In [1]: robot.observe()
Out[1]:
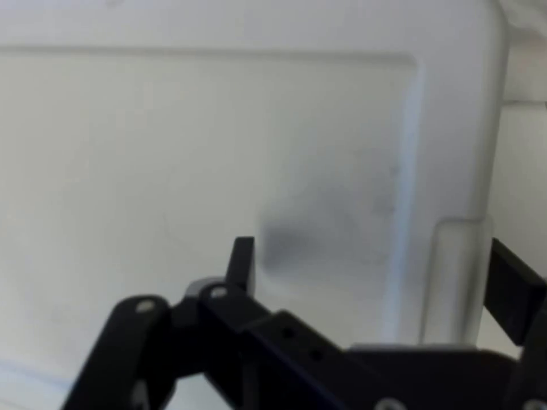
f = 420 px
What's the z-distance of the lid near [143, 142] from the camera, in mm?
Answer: 172 millimeters
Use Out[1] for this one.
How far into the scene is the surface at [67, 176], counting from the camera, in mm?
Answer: 189 millimeters
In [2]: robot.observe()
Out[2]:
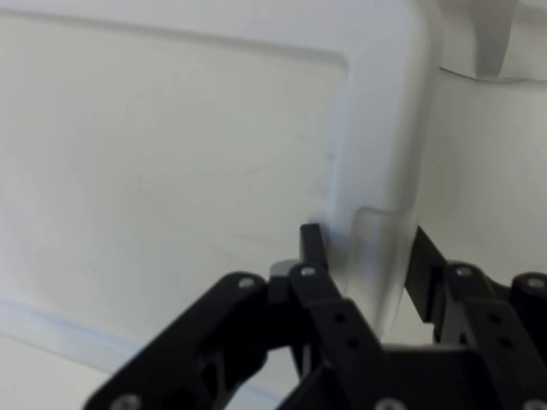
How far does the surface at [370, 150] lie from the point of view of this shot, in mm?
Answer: 160 millimeters
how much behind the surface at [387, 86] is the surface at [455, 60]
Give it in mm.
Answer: 99 millimeters
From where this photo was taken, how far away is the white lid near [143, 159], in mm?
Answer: 206 millimeters
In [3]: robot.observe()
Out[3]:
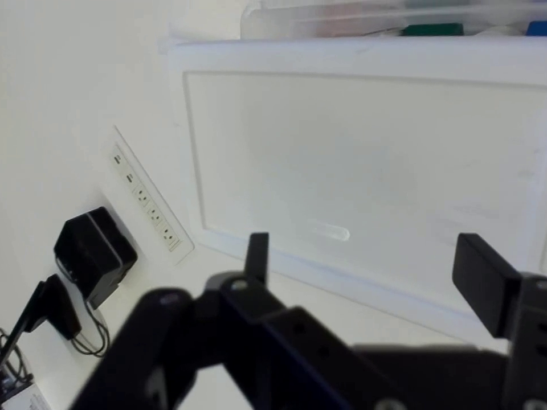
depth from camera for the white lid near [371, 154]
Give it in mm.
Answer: 300 millimeters
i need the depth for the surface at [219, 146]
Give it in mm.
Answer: 392 millimeters
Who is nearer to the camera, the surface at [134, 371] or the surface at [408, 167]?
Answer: the surface at [134, 371]
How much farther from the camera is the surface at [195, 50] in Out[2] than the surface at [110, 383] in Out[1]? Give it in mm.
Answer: 95 millimeters
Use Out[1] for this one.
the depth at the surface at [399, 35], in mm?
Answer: 129 millimeters
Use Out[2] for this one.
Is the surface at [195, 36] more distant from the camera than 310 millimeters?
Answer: nope
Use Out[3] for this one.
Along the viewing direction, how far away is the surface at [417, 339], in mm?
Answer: 469 millimeters
